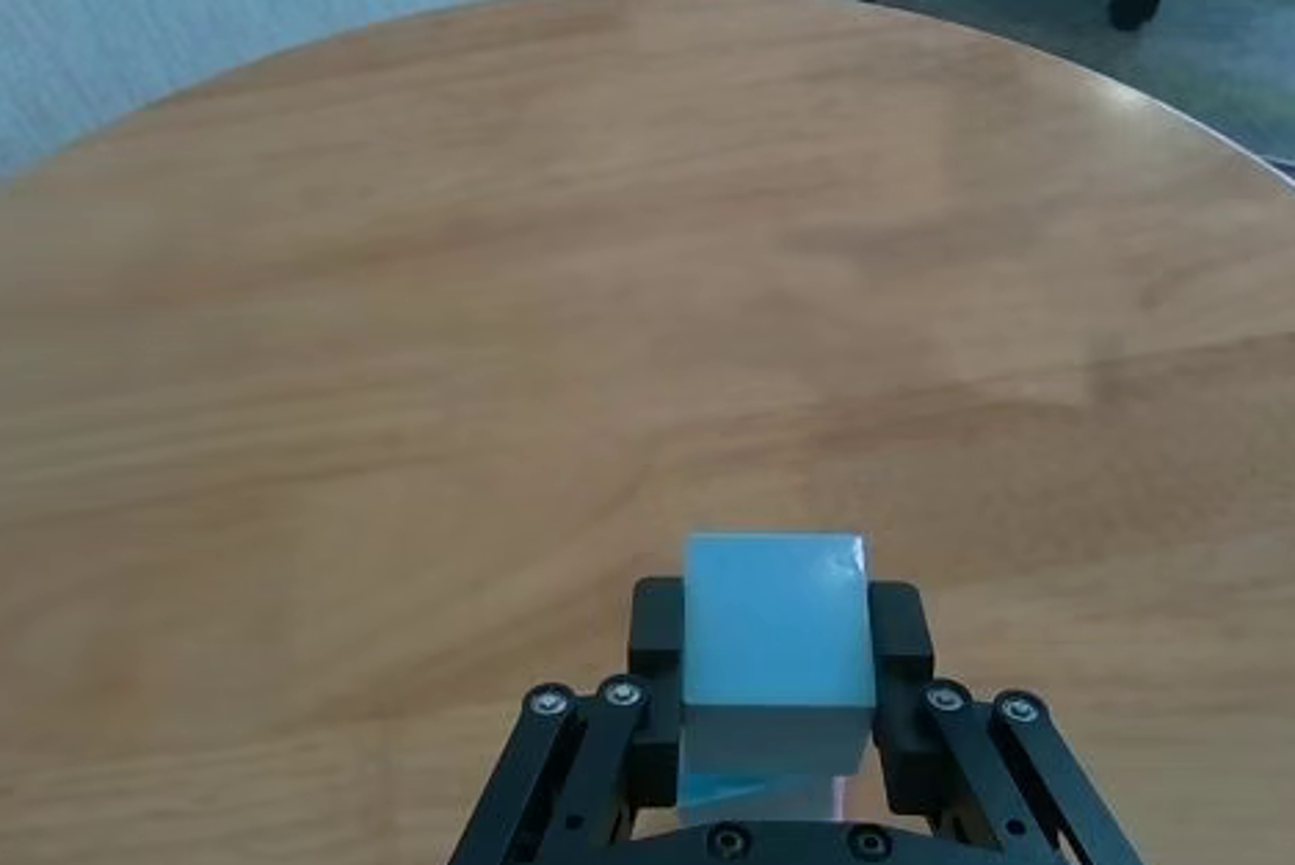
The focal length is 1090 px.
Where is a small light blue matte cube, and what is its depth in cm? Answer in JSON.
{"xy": [780, 650], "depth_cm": 16.6}
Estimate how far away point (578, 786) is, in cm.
12.9
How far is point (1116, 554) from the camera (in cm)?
28.0
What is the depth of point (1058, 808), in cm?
12.5
